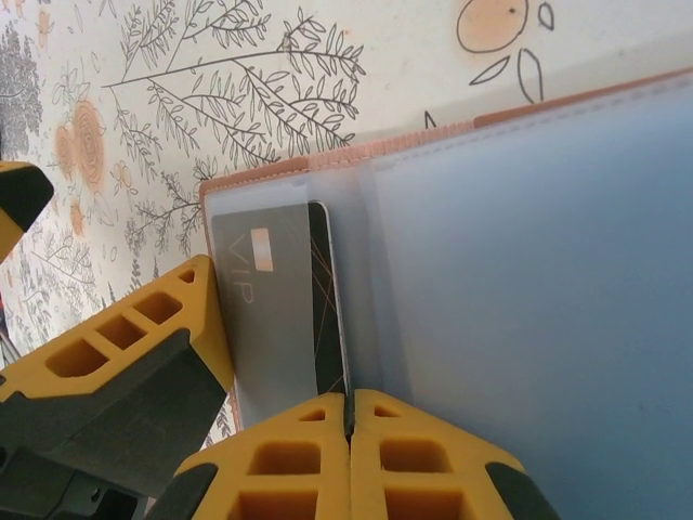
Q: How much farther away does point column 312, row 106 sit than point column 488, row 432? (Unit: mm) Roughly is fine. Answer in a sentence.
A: Relative to point column 488, row 432, point column 312, row 106 is further back by 21mm.
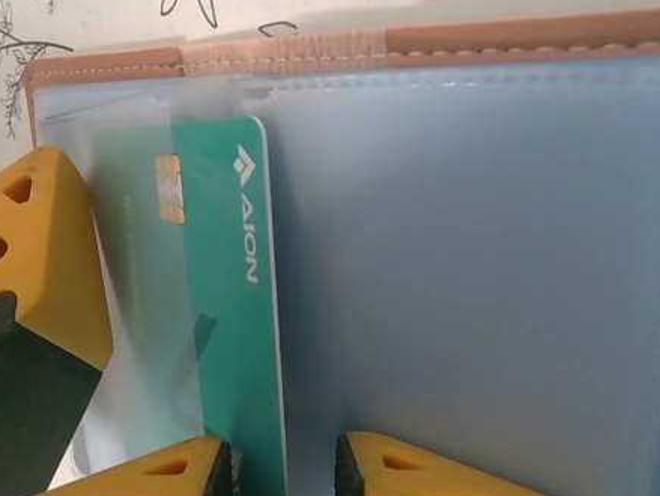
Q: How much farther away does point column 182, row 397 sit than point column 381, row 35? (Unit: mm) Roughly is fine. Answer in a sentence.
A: Relative to point column 381, row 35, point column 182, row 397 is further back by 26mm.
